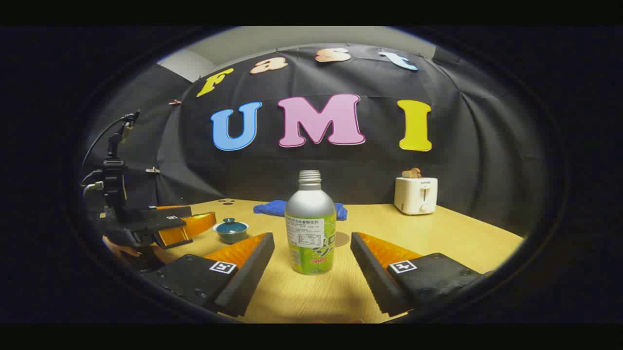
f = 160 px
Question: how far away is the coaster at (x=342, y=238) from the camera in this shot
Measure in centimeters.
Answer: Close to 35.7 cm.

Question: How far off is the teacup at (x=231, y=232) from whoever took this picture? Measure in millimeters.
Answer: About 291 mm.

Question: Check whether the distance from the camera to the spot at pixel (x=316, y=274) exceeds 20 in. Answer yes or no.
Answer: no

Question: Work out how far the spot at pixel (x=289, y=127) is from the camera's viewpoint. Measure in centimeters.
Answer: The depth is 65.5 cm.

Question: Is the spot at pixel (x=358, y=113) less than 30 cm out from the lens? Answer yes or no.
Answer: no

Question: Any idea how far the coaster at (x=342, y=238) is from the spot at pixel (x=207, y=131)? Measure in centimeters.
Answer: They're about 89.4 cm apart.

